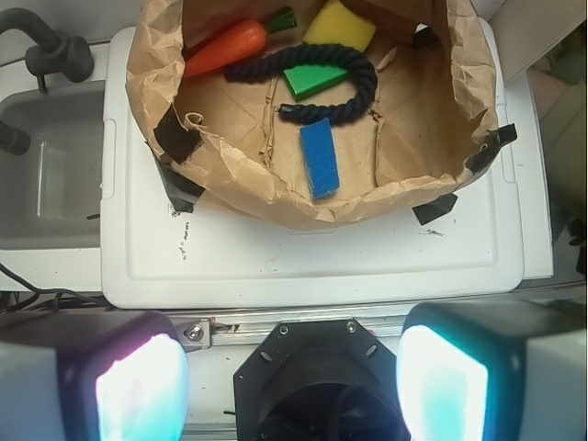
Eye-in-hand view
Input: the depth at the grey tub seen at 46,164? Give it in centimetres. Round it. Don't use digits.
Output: Thirty-three centimetres
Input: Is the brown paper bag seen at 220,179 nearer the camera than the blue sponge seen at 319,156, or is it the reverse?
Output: The brown paper bag
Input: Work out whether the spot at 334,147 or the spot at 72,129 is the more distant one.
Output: The spot at 72,129
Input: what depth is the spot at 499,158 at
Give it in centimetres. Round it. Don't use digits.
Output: Twenty-nine centimetres
